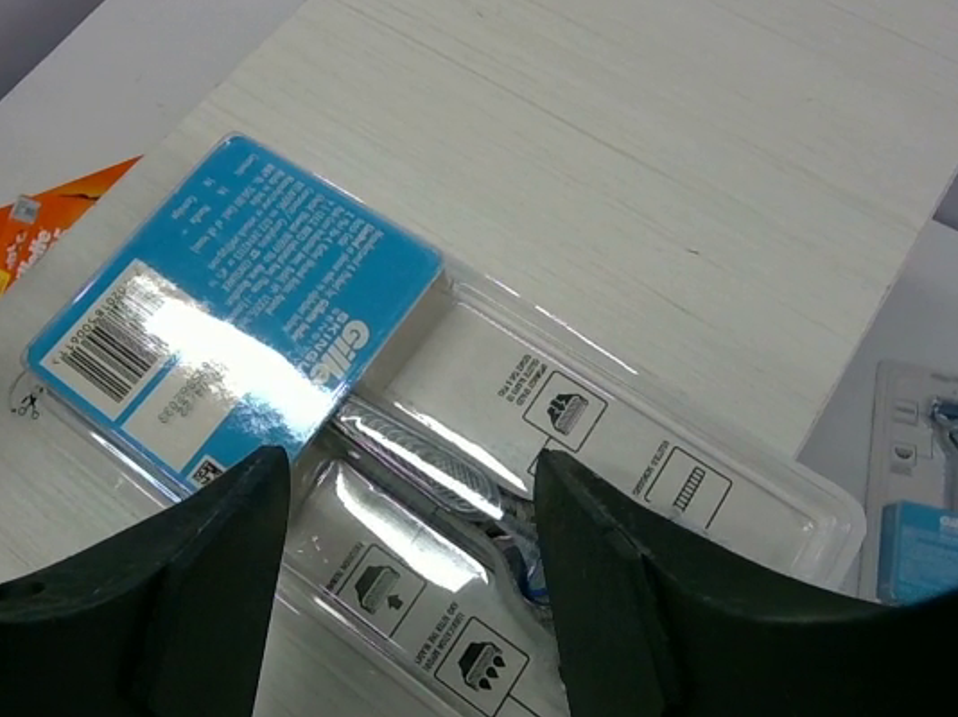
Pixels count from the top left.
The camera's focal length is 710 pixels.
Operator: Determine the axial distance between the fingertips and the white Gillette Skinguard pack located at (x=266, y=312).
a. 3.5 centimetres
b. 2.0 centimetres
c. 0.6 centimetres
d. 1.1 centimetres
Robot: a. 3.5 centimetres
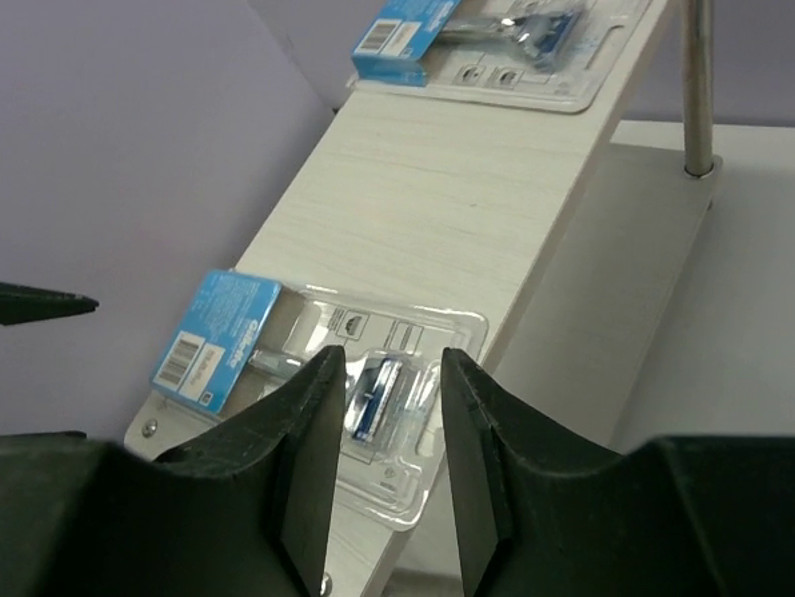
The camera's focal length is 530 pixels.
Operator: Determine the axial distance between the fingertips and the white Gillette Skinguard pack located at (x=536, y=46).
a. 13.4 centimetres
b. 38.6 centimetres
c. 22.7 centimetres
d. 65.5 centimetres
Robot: c. 22.7 centimetres
